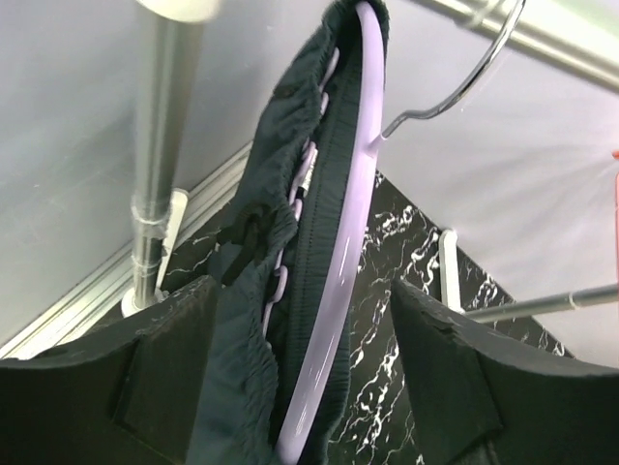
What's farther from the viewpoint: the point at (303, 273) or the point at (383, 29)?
point at (383, 29)

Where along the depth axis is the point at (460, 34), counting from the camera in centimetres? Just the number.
52.6

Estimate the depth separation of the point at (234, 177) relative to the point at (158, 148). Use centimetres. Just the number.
51.2

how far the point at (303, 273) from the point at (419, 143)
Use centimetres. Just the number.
55.3

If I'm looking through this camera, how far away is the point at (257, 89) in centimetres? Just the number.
55.9

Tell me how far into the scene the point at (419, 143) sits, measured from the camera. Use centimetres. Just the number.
69.7

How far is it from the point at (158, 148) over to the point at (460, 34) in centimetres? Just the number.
51.7

